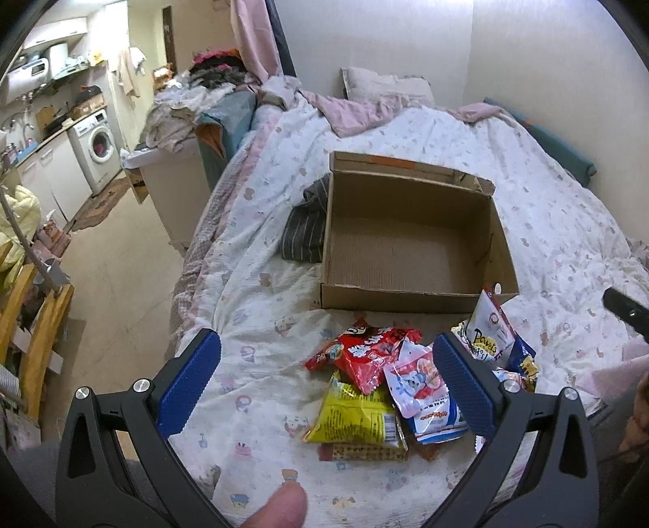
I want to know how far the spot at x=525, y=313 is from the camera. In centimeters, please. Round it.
It's roughly 33cm from the lens.
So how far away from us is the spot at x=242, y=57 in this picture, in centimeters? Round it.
I'd estimate 73cm.
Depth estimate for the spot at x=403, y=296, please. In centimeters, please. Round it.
Maybe 28cm.
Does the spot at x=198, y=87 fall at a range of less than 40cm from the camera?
no
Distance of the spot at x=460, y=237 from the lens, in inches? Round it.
Depth: 17in.
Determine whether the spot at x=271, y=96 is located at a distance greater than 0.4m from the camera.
yes
